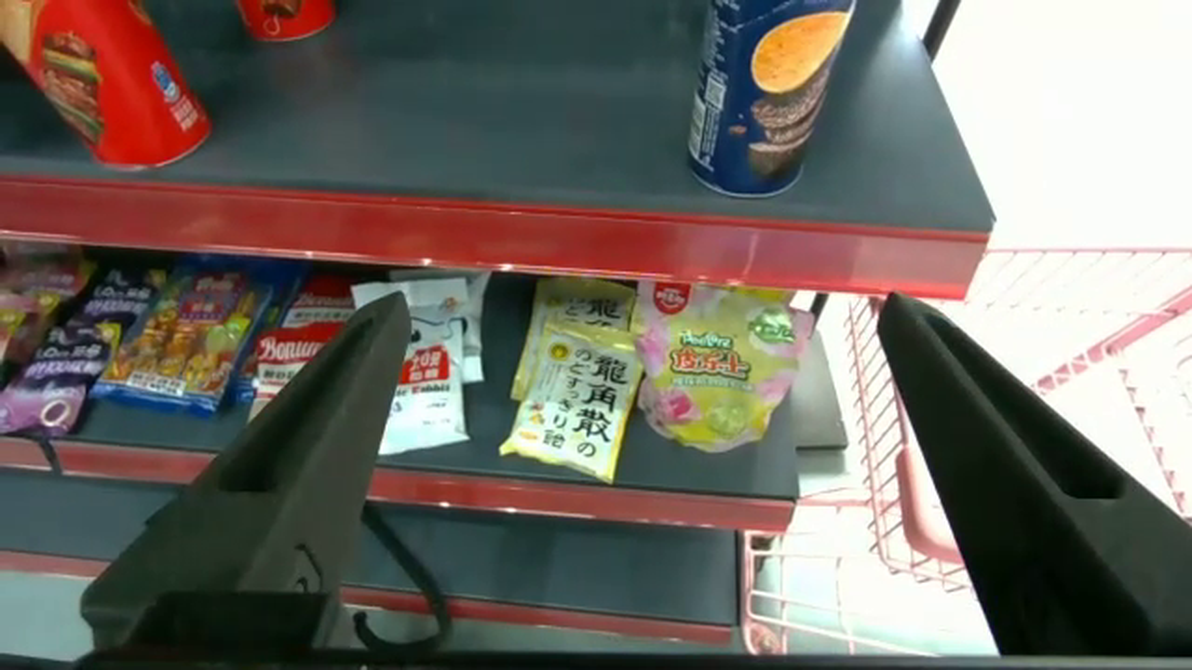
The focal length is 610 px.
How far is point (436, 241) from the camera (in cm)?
35.3
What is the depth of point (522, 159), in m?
0.357
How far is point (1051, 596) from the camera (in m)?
0.075
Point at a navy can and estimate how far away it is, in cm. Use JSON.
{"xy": [772, 40], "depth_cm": 26.3}
